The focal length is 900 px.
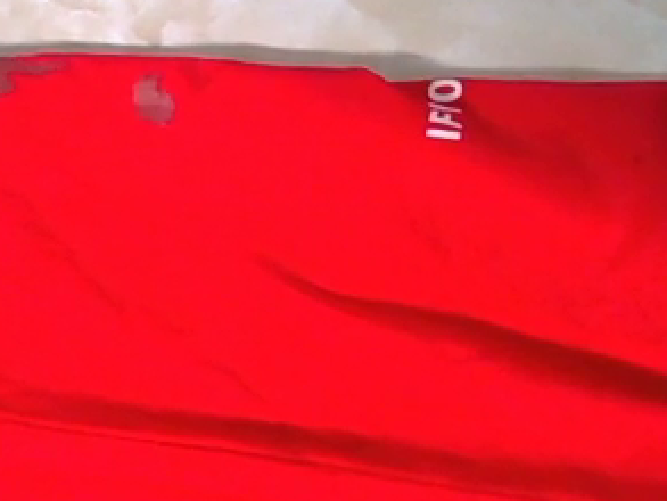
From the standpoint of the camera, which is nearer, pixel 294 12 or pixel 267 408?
pixel 267 408

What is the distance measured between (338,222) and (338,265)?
1.3cm

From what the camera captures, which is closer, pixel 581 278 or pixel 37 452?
pixel 581 278

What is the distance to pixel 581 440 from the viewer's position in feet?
0.78

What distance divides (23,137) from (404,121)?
0.13 m

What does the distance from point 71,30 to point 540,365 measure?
0.633ft

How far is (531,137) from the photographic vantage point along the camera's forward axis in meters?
0.26

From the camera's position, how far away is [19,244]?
0.29 m

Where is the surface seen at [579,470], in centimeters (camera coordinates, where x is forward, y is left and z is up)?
(23.6, -6.2, -5.7)

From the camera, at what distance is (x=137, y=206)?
11.06 inches

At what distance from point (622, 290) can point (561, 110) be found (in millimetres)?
51

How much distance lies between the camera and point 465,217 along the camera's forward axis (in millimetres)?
255

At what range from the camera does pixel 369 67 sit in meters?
0.28

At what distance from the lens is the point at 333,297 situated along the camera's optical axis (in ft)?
0.86

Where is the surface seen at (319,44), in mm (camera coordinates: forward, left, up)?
(285, 5, 63)

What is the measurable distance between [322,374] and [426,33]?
0.346 ft

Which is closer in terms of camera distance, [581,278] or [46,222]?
[581,278]

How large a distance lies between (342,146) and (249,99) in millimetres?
34

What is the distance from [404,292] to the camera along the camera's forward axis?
0.837 ft

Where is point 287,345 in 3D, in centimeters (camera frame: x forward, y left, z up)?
(26.0, 1.4, -2.7)

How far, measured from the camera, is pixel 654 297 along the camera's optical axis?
0.789ft
